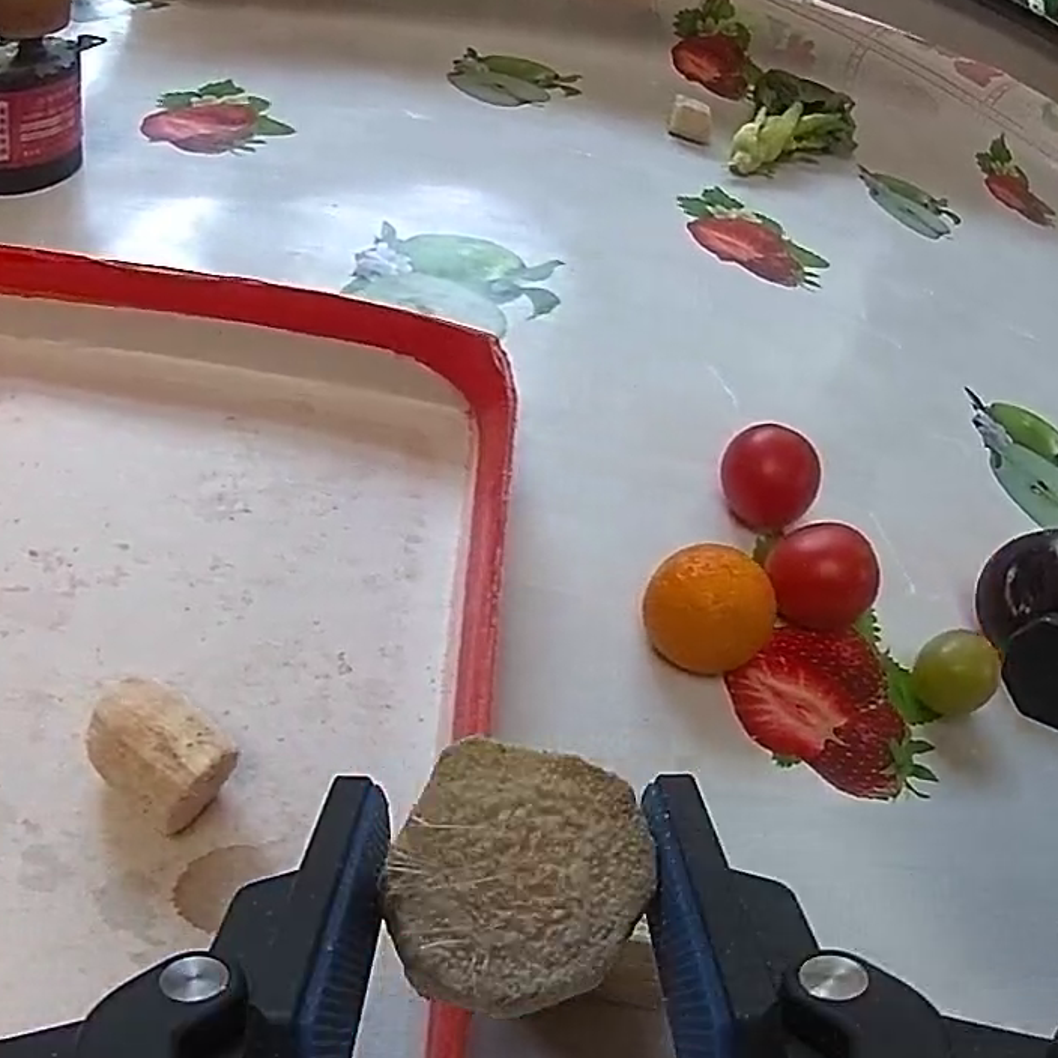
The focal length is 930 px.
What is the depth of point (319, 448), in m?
0.26
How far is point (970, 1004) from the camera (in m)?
0.19
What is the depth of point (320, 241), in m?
0.34
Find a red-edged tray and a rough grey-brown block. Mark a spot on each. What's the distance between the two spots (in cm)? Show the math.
Red-edged tray: at (495, 511), depth ≈ 23.2 cm
Rough grey-brown block: at (519, 873), depth ≈ 10.1 cm
Offset across the image ≈ 4.8 cm
Depth offset = 23.2 - 10.1 = 13.1 cm
Total distance = √(offset across the image² + depth offset²) = √(4.8² + 13.1²) = 14.0 cm
